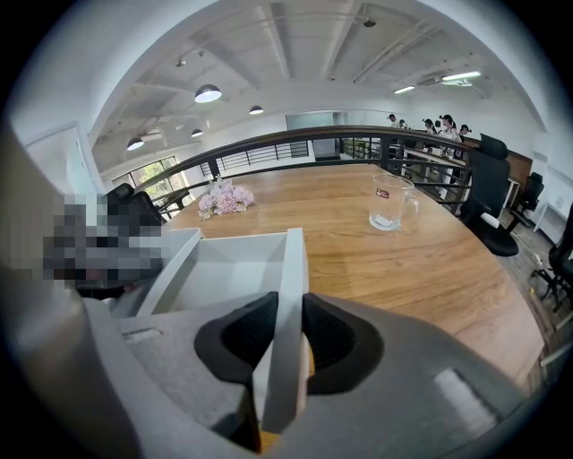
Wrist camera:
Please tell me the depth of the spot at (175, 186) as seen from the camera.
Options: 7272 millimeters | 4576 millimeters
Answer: 4576 millimeters
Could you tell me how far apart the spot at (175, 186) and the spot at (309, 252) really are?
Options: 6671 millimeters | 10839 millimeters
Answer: 6671 millimeters
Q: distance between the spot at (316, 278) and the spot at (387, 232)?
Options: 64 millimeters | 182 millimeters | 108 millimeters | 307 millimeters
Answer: 182 millimeters
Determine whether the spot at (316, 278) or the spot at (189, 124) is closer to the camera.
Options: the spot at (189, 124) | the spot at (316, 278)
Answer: the spot at (316, 278)
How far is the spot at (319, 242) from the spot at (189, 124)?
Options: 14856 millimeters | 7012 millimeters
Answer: 7012 millimeters
